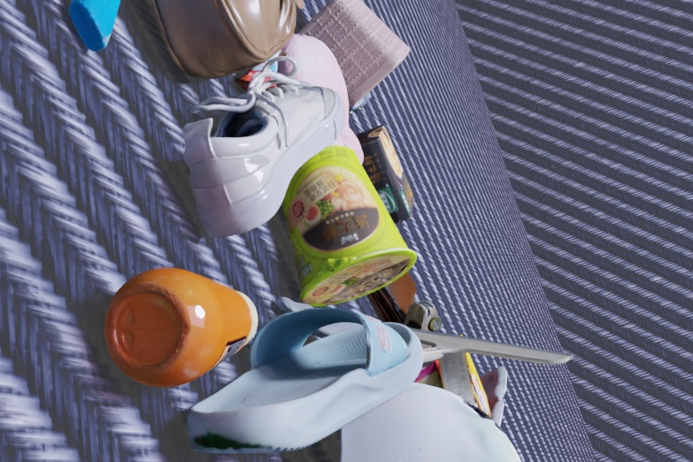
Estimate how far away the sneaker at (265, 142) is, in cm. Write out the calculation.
Edge pixels: (327, 88), (207, 235)
Physical size across the line of sight ≈ 15.5 cm
Apparent size = √((327 - 207)² + (235 - 88)²) = 190 px
Focal length ≈ 810 px
Distance = focal length × physical size / apparent size = 810 × 15.5 / 190 = 66.1 cm
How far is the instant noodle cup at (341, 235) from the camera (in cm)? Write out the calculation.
Edge pixels: (307, 160), (384, 287)
Physical size across the line of sight ≈ 13.7 cm
Apparent size = √((384 - 307)² + (287 - 160)²) = 149 px
Distance = focal length × physical size / apparent size = 810 × 13.7 / 149 = 74.5 cm
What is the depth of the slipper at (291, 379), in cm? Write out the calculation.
Edge pixels: (194, 447), (400, 324)
Physical size across the line of sight ≈ 16.9 cm
Apparent size = √((400 - 194)² + (447 - 324)²) = 240 px
Distance = focal length × physical size / apparent size = 810 × 16.9 / 240 = 57.0 cm
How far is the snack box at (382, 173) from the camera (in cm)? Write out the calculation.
Edge pixels: (368, 130), (406, 220)
Physical size across the line of sight ≈ 12.6 cm
Apparent size = √((406 - 368)² + (220 - 130)²) = 98 px
Distance = focal length × physical size / apparent size = 810 × 12.6 / 98 = 104.1 cm
